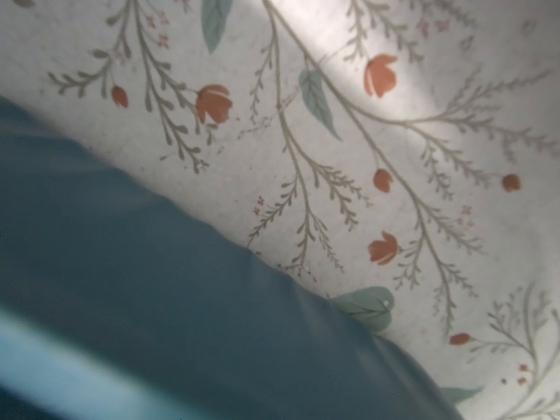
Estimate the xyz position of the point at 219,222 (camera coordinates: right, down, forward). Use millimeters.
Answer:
(-23, 4, 86)

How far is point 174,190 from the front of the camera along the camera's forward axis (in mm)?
82

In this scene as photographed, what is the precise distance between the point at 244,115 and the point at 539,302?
5.22 inches

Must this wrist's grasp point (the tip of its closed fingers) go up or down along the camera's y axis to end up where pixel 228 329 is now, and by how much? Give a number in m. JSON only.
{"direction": "up", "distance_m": 0.018}

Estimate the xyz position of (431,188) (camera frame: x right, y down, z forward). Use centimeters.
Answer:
(5.3, -0.7, 8.6)

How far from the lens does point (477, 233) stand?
9.1cm

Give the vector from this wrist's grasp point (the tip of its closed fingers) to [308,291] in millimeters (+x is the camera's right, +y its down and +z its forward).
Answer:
(16, -20, -2)

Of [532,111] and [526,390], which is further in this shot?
[526,390]

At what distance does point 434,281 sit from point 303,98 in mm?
81

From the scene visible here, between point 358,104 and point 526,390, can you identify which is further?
point 526,390

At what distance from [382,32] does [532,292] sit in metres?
0.108

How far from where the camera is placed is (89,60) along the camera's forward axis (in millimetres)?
70

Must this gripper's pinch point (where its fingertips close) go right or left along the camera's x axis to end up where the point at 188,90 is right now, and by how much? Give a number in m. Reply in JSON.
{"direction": "left", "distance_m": 0.025}

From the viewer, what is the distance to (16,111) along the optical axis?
0.071 metres

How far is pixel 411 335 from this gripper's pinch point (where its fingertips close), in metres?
0.060

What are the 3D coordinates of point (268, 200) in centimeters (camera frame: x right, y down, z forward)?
(-0.4, -0.3, 8.5)

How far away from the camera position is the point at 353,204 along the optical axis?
86 millimetres

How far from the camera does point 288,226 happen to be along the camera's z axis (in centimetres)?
8.7

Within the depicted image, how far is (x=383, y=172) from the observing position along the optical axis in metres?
0.084

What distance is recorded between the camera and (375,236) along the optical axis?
0.090m

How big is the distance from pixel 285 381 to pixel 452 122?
0.294 feet

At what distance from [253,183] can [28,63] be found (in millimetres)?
80

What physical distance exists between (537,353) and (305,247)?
10.9cm

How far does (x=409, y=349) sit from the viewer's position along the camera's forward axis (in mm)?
104
